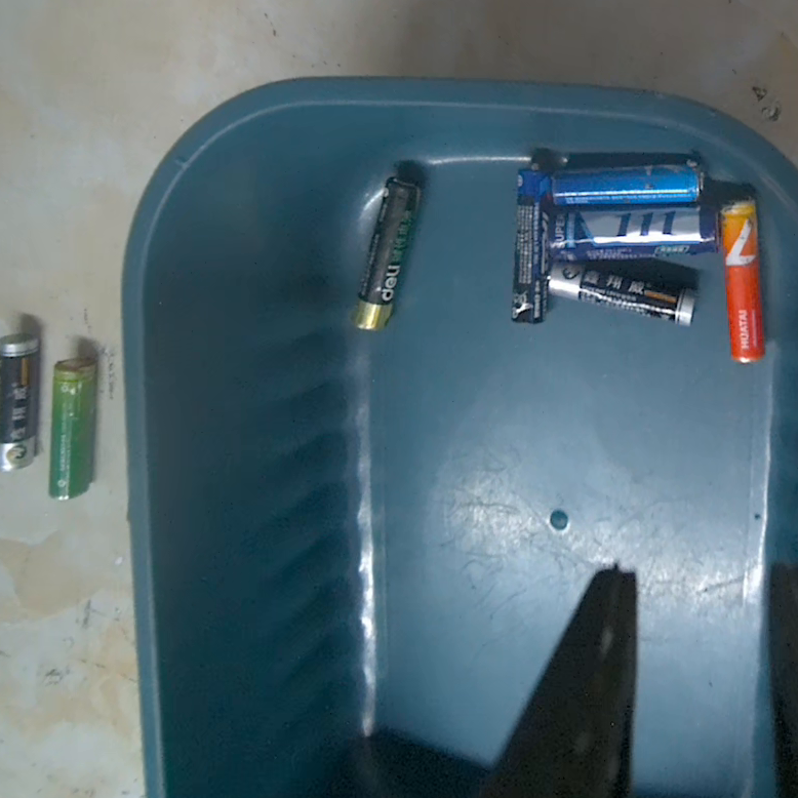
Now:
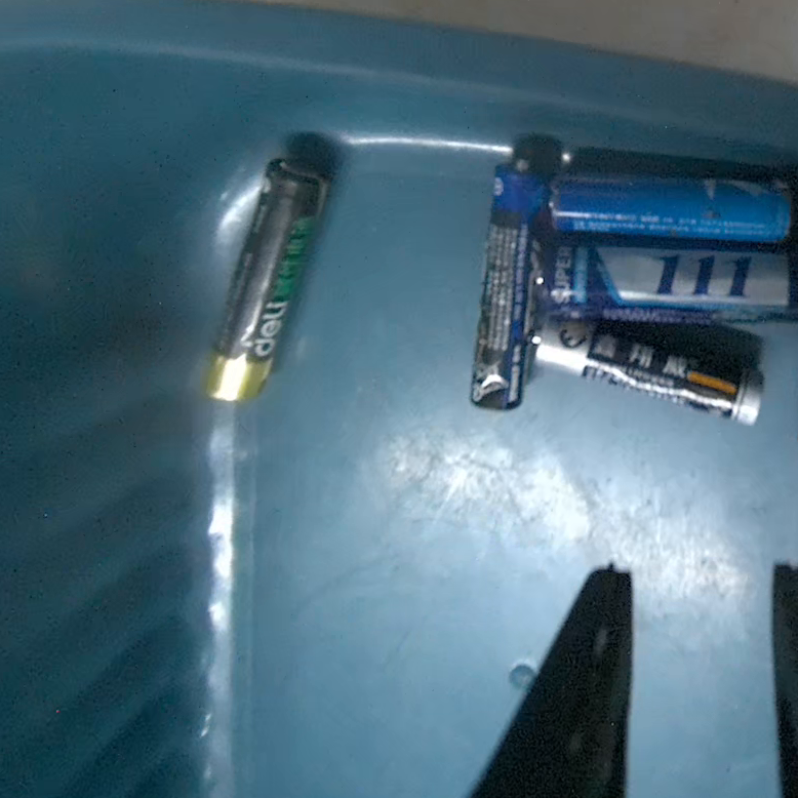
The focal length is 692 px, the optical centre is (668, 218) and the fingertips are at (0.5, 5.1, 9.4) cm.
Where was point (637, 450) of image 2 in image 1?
[618, 346]
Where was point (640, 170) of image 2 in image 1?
[605, 163]
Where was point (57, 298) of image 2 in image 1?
[271, 263]
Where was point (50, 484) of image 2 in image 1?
[272, 371]
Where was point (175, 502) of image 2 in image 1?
[337, 400]
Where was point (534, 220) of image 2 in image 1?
[543, 199]
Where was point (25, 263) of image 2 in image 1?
[257, 239]
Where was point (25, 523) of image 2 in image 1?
[260, 391]
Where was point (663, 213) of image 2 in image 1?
[620, 188]
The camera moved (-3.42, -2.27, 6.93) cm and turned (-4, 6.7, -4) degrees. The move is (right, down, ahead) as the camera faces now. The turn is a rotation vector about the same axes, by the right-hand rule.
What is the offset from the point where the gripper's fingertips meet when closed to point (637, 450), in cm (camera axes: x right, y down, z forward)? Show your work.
Same point in image 1: (618, 346)
Lens distortion: small
With the camera's turn undone = (618, 346) rotated by (4, -6.7, 4) degrees = (529, 292)
Disparity in y = 292 - 450 = -158 px
Pixels from centre = 292 - 218 = 74 px
Depth = (focal length * move down - pixels from centre * move ahead) / disparity = (692 * (-2.27) - 74 * 6.93) / (-158) = (-1570.84 - 512.82) / (-158) = -2083.66 / (-158) = 13.2 cm
Right of the camera: about -0.6 cm
Down from the camera: about 4.1 cm
Offset = (right, down, depth) - fingertips = (-0.6, 4.1, 13.2) - (0.5, 5.1, 9.4) = (-1.1, -1.0, 3.8) cm
Would closing now pinch that exact spot? no
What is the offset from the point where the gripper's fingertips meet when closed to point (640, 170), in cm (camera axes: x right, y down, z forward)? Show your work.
Same point in image 1: (605, 163)
Lens distortion: small
With the camera's turn undone = (605, 163) rotated by (4, -6.7, 4) degrees = (527, 105)
Disparity in x = 527 - 640 = -113 px
Pixels from centre = 527 - 668 = -141 px
Depth = (focal length * move right - pixels from centre * move ahead) / disparity = (692 * (-3.42) - (-141) * 6.93) / (-113) = (-2366.64 - (-977.13)) / (-113) = -1389.51 / (-113) = 12.3 cm
Right of the camera = (x - centre x) * depth / focal length = (640 - 668) * 12.3 / 692 = -0.5 cm
Down from the camera = (y - centre y) * depth / focal length = (170 - 218) * 12.3 / 692 = -0.9 cm
Offset = (right, down, depth) - fingertips = (-0.5, -0.9, 12.3) - (0.5, 5.1, 9.4) = (-1.0, -6.0, 2.9) cm
Would closing now pinch that exact spot? no
